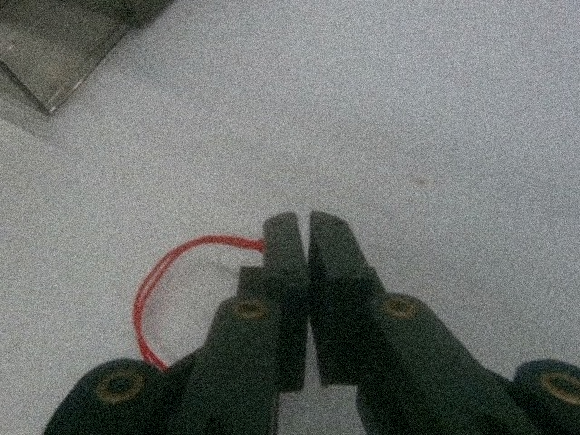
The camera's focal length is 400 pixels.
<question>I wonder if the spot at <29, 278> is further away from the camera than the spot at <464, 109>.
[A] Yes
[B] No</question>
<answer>[B] No</answer>
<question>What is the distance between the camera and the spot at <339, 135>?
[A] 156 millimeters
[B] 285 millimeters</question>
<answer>[A] 156 millimeters</answer>
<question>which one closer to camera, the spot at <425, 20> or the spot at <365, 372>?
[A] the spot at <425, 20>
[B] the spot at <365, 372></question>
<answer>[B] the spot at <365, 372></answer>
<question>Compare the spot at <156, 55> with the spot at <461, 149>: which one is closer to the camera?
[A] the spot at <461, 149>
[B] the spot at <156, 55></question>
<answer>[A] the spot at <461, 149></answer>
